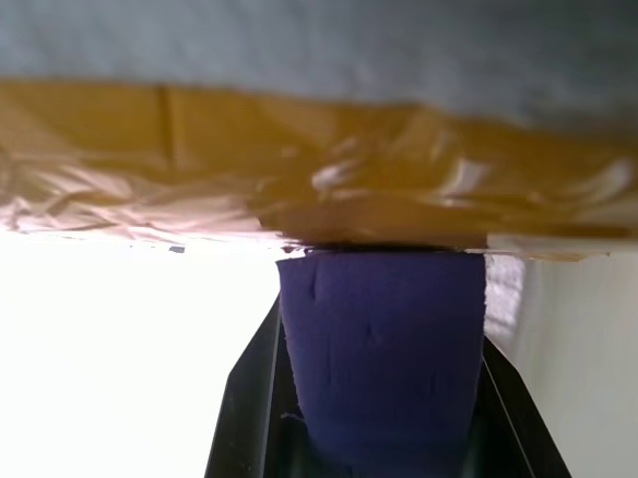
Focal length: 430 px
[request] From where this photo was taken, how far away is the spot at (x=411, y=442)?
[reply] 2.5 inches.
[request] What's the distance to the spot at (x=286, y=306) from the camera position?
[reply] 2.3 inches.
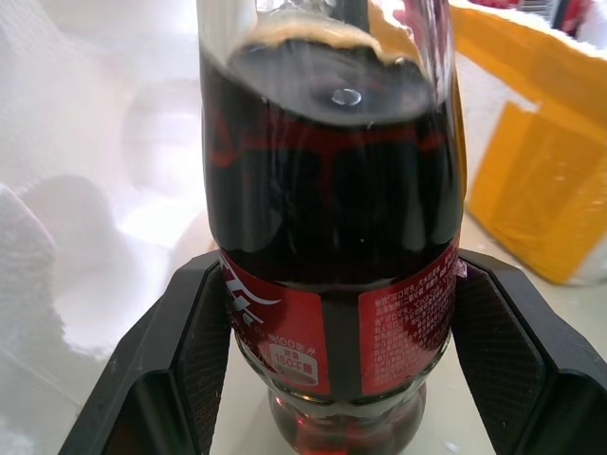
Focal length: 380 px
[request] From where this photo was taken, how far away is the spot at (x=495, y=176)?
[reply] 7.5 inches.
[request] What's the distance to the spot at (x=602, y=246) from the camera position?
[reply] 6.4 inches.
